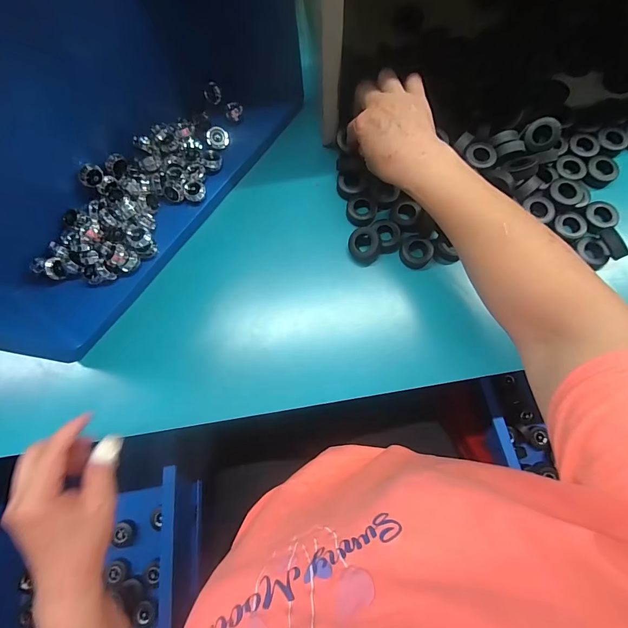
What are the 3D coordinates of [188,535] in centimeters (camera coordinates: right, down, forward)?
(-20.5, 36.2, 55.2)

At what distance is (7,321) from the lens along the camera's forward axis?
323 millimetres

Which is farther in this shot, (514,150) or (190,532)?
(190,532)

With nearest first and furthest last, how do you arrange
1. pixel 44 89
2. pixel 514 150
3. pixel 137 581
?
1. pixel 44 89
2. pixel 514 150
3. pixel 137 581

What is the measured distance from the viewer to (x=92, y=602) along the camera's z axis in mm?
285

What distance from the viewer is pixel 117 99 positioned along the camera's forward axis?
37.8 cm

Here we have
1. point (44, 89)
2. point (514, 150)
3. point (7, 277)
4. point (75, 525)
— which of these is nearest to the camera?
point (75, 525)

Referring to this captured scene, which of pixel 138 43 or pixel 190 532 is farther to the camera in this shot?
pixel 190 532

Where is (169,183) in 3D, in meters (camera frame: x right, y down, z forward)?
(-0.171, -0.154, 0.400)

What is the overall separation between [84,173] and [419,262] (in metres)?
0.385

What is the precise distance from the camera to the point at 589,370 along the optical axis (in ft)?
0.737

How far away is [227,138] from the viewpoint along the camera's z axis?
0.432 metres

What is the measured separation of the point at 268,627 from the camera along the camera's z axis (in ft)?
0.698

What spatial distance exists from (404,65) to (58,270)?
1.746ft

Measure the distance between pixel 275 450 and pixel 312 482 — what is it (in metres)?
0.190

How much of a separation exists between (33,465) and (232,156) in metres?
0.385

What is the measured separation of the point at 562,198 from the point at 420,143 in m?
0.209

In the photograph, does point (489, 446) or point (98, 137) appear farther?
point (489, 446)

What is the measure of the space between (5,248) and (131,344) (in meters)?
0.157

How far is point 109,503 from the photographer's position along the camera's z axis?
0.304 metres

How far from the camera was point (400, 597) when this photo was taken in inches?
7.58

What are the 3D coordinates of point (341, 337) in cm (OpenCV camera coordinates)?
(4.1, 3.4, 50.3)

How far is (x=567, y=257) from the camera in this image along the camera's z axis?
26.2cm
